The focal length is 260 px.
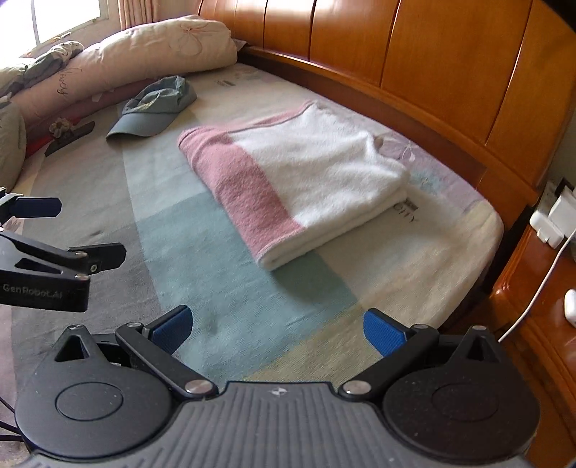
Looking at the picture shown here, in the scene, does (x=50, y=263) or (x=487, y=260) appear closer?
(x=50, y=263)

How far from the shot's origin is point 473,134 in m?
0.342

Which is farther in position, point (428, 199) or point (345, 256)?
point (428, 199)

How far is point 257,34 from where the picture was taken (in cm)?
73.6

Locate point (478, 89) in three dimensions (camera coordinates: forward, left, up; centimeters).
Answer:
(29.3, -33.2, 26.3)

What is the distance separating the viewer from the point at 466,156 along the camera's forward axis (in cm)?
36.8

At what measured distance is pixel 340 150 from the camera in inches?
13.05

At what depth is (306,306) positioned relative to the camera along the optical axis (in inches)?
9.80

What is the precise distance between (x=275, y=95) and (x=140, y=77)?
0.453m

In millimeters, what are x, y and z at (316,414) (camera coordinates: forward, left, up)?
(49, -8, -36)

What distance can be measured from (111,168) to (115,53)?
512 mm

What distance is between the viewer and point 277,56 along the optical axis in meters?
0.678

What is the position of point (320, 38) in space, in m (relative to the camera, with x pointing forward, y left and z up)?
(0.536, -0.108, 0.545)

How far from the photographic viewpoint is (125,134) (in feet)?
1.614

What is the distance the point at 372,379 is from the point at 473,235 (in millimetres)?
353

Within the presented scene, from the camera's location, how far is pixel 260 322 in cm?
24.1

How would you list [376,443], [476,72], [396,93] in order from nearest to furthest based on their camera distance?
[376,443]
[476,72]
[396,93]

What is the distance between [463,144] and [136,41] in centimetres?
93.6

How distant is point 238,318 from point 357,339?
0.369 feet

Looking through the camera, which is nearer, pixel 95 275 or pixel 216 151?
pixel 95 275

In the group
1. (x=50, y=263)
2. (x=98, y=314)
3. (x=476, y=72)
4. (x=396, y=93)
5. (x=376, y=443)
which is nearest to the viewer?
(x=376, y=443)

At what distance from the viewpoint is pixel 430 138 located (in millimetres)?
420

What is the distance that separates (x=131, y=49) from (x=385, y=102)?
0.754 m
